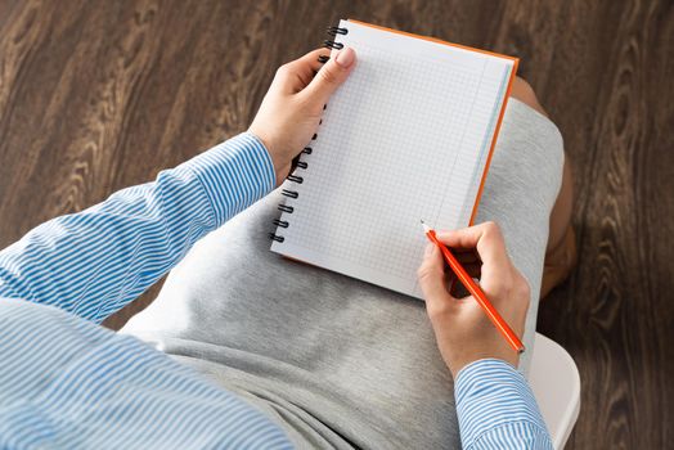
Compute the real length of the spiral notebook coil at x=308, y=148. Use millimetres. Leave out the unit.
197
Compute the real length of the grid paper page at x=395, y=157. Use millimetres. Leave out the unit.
221
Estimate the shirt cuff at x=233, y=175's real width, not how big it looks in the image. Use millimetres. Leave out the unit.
63
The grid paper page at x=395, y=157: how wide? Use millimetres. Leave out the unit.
150
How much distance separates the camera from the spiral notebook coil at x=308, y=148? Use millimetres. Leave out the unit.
1007
